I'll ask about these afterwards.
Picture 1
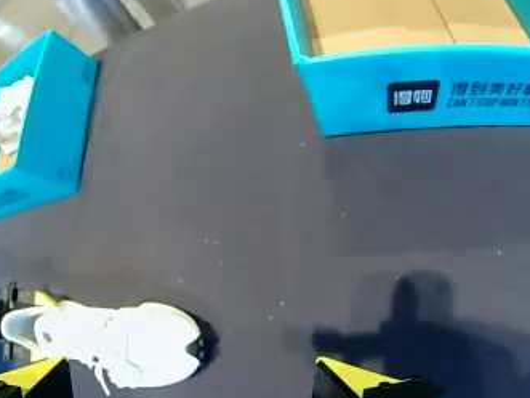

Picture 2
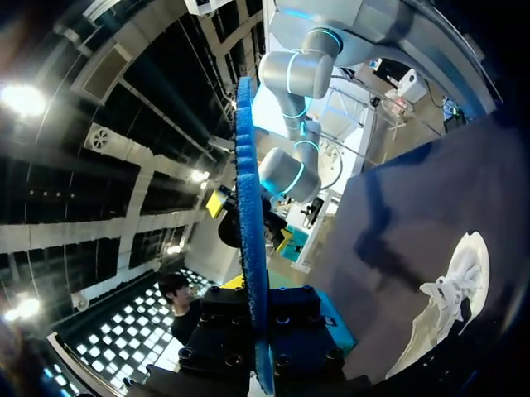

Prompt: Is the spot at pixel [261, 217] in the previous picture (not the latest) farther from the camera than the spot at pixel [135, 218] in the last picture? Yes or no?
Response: No.

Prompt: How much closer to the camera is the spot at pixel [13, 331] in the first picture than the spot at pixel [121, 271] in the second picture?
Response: 4.091 metres.

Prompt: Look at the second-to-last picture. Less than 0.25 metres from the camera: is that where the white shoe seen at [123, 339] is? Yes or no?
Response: No.

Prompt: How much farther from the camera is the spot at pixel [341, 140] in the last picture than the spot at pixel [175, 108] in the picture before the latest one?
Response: 3.224 metres.

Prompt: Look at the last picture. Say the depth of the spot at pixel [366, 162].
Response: 2.346 metres.

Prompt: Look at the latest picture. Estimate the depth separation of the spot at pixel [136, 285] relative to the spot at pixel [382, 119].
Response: 3.161 metres.

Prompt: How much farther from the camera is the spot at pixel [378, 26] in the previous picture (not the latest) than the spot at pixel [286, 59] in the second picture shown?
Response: 0.107 metres.

